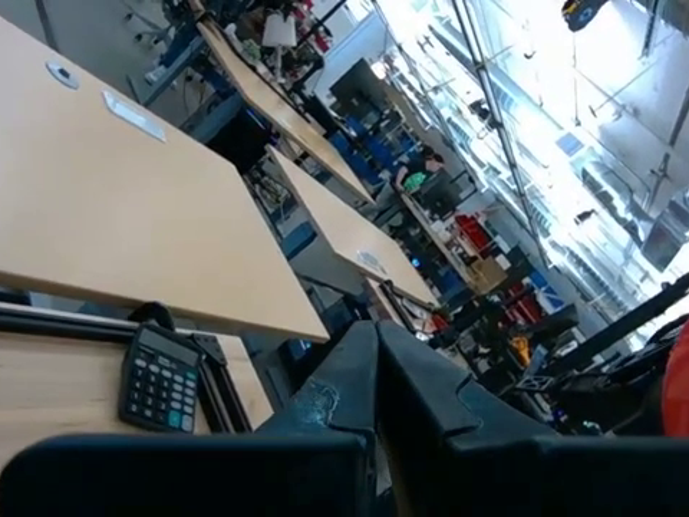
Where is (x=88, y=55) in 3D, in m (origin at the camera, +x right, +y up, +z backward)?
(-1.796, 1.424, -3.215)

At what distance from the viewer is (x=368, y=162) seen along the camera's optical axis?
5171 mm

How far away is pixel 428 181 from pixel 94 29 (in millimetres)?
3553

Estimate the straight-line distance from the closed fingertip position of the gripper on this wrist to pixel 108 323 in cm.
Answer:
66.5

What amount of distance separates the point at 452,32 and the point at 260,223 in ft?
15.587

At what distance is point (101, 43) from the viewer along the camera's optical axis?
3.560 meters

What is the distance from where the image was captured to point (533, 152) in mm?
5329

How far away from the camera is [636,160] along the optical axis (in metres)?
4.419

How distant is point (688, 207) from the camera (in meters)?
3.724

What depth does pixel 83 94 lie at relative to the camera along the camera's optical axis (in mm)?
1078

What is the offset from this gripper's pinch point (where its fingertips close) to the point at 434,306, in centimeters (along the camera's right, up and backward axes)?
(56.4, -28.8, -287.0)

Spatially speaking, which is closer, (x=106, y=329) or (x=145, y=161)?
(x=106, y=329)

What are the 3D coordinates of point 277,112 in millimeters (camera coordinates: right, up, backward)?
(-440, 960, -3064)

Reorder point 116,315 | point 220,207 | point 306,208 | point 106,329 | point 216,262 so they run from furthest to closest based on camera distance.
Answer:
1. point 306,208
2. point 220,207
3. point 216,262
4. point 116,315
5. point 106,329

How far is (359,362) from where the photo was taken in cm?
8.1

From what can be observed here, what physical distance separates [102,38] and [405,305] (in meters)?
3.206

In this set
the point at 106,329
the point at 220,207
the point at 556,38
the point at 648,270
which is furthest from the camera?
the point at 648,270

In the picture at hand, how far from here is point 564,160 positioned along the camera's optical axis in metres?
5.165

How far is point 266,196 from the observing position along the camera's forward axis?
11.641ft

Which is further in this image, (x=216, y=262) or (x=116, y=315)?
(x=216, y=262)

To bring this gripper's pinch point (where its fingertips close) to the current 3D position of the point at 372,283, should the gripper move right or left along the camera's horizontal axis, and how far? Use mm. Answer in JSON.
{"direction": "right", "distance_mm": 132}

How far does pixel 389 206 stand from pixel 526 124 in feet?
5.956

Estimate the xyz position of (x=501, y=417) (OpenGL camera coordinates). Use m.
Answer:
(0.021, -0.021, -0.063)

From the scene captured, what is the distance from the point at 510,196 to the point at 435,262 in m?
1.276

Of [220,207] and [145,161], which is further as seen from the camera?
[220,207]

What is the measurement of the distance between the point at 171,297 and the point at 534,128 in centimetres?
529.4

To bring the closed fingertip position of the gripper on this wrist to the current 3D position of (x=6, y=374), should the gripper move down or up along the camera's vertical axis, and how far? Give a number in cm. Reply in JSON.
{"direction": "down", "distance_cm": 10.9}
